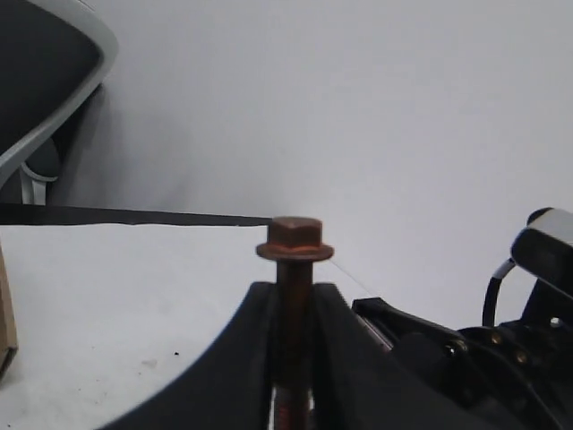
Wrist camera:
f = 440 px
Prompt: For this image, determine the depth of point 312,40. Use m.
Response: 0.907

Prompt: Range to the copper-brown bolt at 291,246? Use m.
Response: 0.111

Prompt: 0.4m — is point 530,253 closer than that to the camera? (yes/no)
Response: Yes

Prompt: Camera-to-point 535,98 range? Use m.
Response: 0.628

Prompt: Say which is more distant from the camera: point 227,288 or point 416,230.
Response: point 416,230

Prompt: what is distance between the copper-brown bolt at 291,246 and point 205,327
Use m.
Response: 0.406

